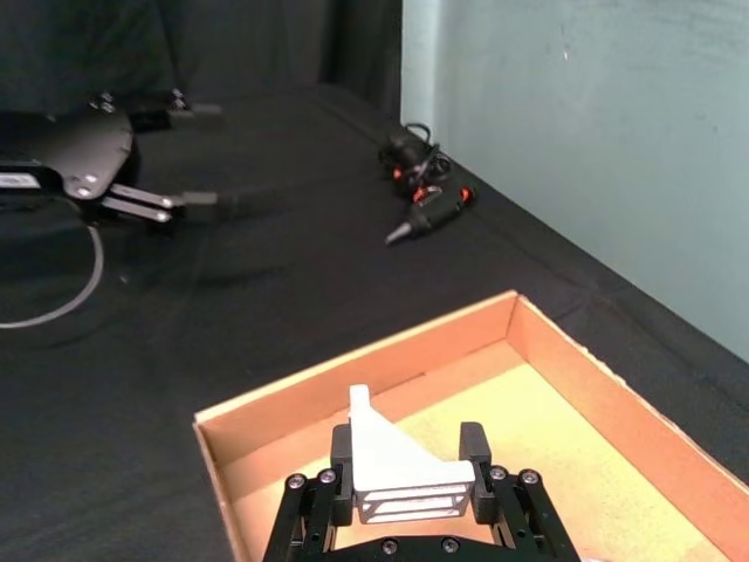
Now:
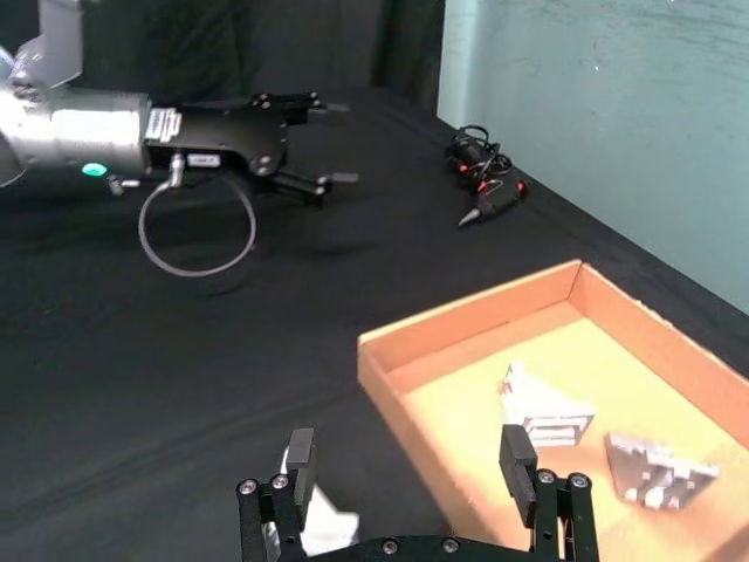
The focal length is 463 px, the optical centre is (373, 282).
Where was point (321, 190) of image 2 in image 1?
[165, 216]
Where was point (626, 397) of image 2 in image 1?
[568, 480]
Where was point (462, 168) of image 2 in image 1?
[396, 174]
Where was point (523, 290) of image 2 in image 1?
[439, 334]
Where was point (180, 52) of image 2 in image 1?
[100, 50]
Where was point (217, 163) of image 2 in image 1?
[33, 183]
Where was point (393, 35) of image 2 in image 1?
[345, 27]
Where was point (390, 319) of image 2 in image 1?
[274, 372]
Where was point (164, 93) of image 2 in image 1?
[86, 96]
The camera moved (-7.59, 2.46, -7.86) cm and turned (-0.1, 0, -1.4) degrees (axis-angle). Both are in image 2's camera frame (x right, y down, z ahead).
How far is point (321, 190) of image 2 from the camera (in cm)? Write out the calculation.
Match in image 1: (165, 216)
Lens distortion: small
Corrected for the turn = (165, 216) rotated by (0.1, 0, 1.4) degrees = (167, 210)
Shift in x = 167 - 321 = -154 px
Pixels from centre = 167 - 373 = -206 px
Depth = (focal length × move right - pixels from centre × move ahead) / shift = (463 × (-7.59) - (-206) × (-7.86)) / (-154) = (-3514.17 - 1619.16) / (-154) = -5133.33 / (-154) = 33.3 cm
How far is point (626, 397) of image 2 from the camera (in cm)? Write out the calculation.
Match in image 1: (568, 480)
Lens distortion: small
Corrected for the turn = (568, 480) rotated by (0.1, 0, 1.4) degrees = (563, 484)
Shift in y = 484 - 397 = 87 px
Pixels from centre = 484 - 282 = 202 px
Depth = (focal length × move down - pixels from centre × move ahead) / shift = (463 × 2.46 - 202 × (-7.86)) / 87 = (1138.98 - (-1587.72)) / 87 = 2726.7 / 87 = 31.3 cm
